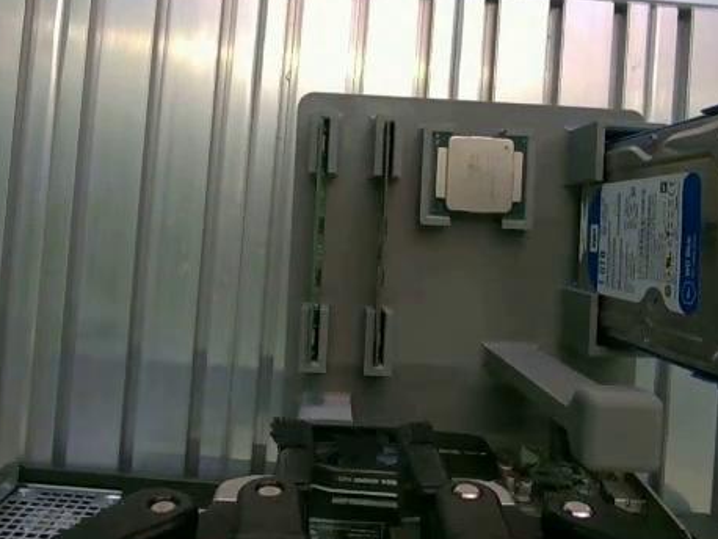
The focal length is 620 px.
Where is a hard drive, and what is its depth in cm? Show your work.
Pixel: (693, 257)
Edge pixels: (693, 369), (700, 119)
Size in the image = sqrt((700 - 693)^2 + (369 - 119)^2) = 250 px
True size ≈ 10.2 cm
Distance = focal length * true size / size in the image = 620 * 10.2 / 250 = 25.3 cm
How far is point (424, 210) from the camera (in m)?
0.353
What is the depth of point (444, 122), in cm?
36.5
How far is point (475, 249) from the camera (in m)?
0.362
